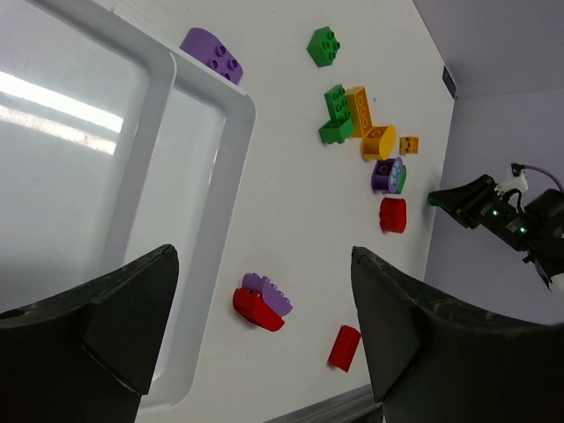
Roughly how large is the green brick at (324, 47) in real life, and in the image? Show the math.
Real size ≈ 4.1 cm
Endpoints: (315, 31), (332, 62)
Size in the image = √((332 − 315)² + (62 − 31)²) = 35 px
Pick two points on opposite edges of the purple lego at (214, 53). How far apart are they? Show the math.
Real size ≈ 5.6 cm
Endpoints: (187, 35), (242, 71)
Size in the image = √((242 − 187)² + (71 − 35)²) = 66 px
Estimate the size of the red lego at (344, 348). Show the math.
Real size ≈ 6.2 cm
Endpoints: (337, 366), (352, 328)
Size in the image = √((352 − 337)² + (366 − 328)²) = 41 px
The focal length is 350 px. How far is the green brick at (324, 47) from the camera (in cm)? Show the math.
Distance from the camera = focal length × real size / size in the image = 350 × 4.1 / 35 = 41.0 cm
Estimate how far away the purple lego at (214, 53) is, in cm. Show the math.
Distance from the camera = focal length × real size / size in the image = 350 × 5.6 / 66 = 29.7 cm
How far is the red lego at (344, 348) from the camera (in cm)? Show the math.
Distance from the camera = focal length × real size / size in the image = 350 × 6.2 / 41 = 52.9 cm
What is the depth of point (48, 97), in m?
0.23
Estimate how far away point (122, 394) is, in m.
0.10
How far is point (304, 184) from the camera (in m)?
0.44
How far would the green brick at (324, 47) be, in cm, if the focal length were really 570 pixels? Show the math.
Distance from the camera = focal length × real size / size in the image = 570 × 4.1 / 35 = 66.8 cm
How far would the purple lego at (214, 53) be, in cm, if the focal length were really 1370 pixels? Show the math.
Distance from the camera = focal length × real size / size in the image = 1370 × 5.6 / 66 = 116.2 cm
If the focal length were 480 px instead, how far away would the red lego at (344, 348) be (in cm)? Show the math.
Distance from the camera = focal length × real size / size in the image = 480 × 6.2 / 41 = 72.6 cm
